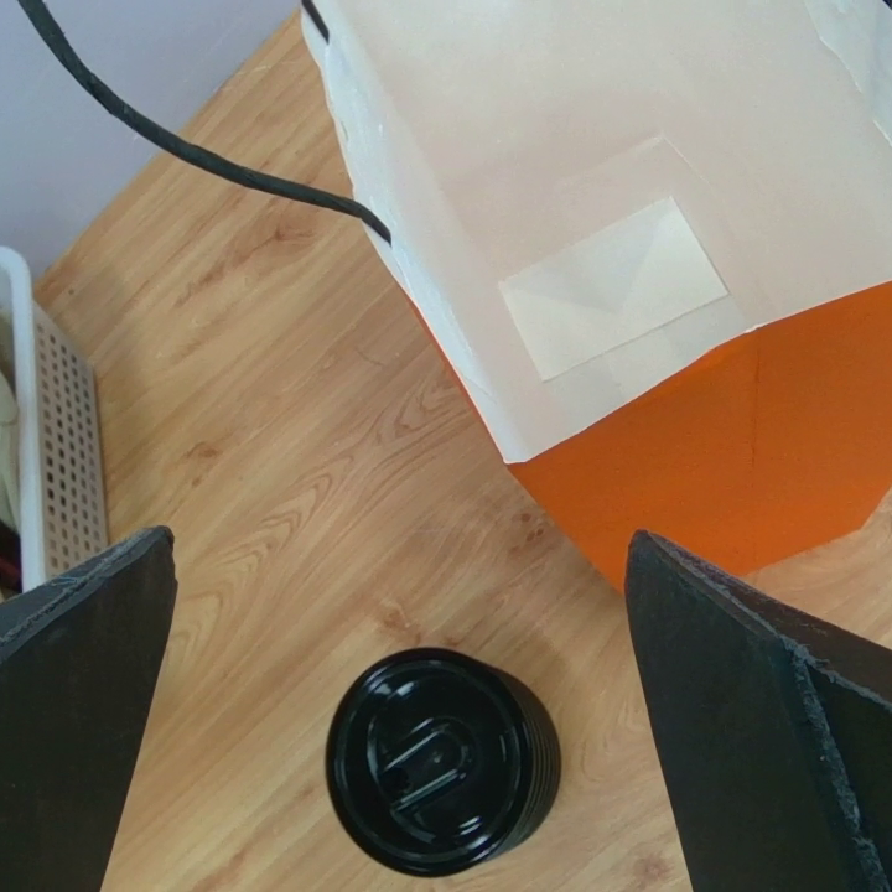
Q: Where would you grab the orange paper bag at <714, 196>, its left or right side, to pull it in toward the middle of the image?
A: left
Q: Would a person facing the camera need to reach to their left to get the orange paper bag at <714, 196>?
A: yes
